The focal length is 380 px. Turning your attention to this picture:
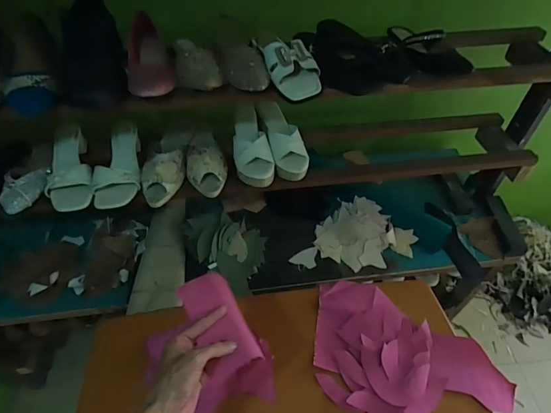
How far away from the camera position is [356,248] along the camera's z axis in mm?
1013

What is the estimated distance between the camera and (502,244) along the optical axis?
1.051 meters

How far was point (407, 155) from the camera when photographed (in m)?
1.287

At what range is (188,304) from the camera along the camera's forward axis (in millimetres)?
559

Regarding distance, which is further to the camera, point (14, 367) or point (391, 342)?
point (14, 367)

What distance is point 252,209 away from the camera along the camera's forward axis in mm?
1108

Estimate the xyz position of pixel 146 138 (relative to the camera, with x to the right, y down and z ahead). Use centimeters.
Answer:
(-32.1, -17.1, 94.5)

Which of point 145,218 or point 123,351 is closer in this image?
point 123,351

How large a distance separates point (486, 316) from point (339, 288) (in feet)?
3.444

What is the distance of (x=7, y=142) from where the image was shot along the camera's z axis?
0.880 m

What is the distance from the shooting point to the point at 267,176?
2.686ft

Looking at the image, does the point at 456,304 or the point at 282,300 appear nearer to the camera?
the point at 282,300

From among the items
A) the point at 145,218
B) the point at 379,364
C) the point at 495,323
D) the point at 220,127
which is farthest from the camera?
the point at 495,323

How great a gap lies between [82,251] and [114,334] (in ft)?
1.073

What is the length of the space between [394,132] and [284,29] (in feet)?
1.354

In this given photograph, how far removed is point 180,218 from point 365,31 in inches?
27.75

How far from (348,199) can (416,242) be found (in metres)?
0.230

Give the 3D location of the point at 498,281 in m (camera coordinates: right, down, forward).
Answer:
(0.978, 0.330, 1.662)

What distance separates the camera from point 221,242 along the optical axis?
0.965m

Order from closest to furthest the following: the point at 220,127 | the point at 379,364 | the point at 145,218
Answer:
the point at 379,364
the point at 220,127
the point at 145,218

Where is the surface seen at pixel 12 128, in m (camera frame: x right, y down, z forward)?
(-0.618, -0.183, 0.891)

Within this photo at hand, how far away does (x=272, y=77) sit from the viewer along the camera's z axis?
2.240ft

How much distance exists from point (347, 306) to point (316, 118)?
2.094ft
